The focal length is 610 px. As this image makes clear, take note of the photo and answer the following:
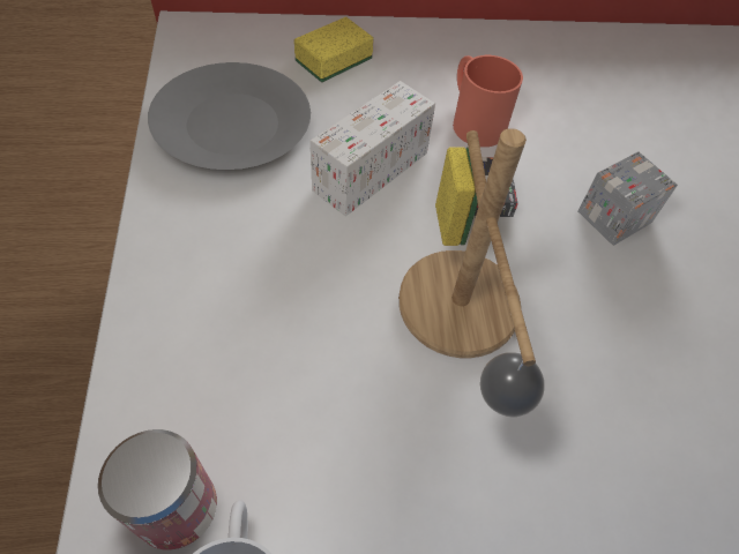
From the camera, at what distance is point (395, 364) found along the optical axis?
67.0 centimetres

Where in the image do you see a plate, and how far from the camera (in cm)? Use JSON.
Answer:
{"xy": [229, 115], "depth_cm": 87.1}

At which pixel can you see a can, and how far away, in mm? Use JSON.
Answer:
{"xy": [158, 489], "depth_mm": 479}

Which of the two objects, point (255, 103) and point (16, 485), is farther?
point (16, 485)

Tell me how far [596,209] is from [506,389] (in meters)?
0.374

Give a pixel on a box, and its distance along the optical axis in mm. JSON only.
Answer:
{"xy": [626, 197], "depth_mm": 725}

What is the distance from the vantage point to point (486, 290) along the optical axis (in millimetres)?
714

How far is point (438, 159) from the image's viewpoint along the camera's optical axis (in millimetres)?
851

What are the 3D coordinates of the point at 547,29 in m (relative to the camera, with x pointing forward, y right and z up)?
(1.046, 0.313, 0.435)

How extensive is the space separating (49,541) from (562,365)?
1.009 meters

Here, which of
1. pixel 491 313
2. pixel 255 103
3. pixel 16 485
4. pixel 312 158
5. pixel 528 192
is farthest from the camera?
pixel 16 485

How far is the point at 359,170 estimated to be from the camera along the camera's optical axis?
73.7cm

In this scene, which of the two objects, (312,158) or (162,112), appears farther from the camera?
(162,112)

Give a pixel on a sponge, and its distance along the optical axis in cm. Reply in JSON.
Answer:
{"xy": [333, 49], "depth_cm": 91.5}

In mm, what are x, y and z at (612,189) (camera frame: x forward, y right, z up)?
(738, 303, 109)

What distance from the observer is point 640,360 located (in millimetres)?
686

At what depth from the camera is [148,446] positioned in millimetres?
498

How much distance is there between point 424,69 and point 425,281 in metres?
0.416

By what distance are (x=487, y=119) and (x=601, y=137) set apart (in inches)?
7.82

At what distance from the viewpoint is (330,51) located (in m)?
0.912

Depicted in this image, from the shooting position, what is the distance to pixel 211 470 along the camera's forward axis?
59.8 centimetres
